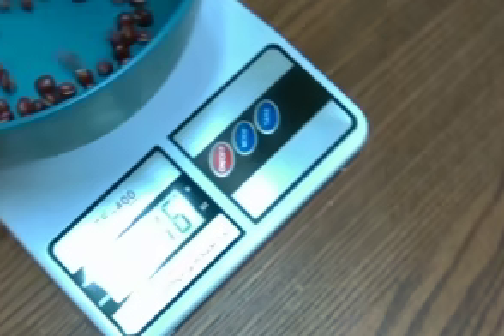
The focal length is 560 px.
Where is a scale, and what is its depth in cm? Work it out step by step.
Pixel: (139, 213)
Edges: (40, 265), (283, 39)
Size in pixels = √((283 - 40)² + (265 - 39)²) = 332 px
Actual size ≈ 15.2 cm
Distance = focal length · actual size / size in pixels = 560 · 15.2 / 332 = 25.6 cm
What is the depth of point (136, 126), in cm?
25.2
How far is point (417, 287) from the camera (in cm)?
24.4
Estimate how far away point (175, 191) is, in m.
0.246
